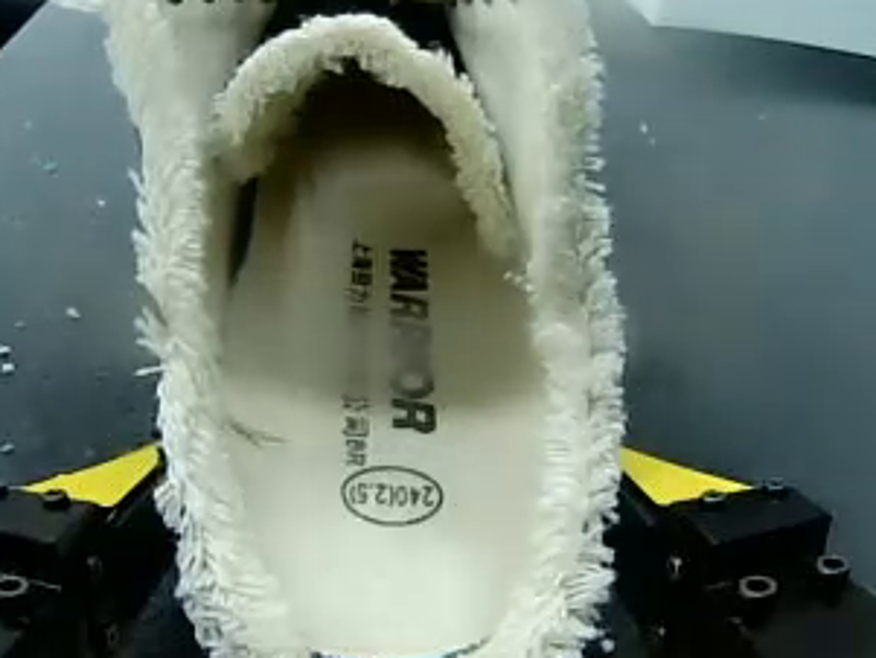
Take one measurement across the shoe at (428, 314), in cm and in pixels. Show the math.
Real span ≈ 7.1 cm
Opposite edges: (146, 348), (615, 292)
Span in pixels = √((615 - 146)² + (348 - 292)²) = 472 px
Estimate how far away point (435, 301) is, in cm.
12.7
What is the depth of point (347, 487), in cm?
9.7
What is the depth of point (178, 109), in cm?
9.7
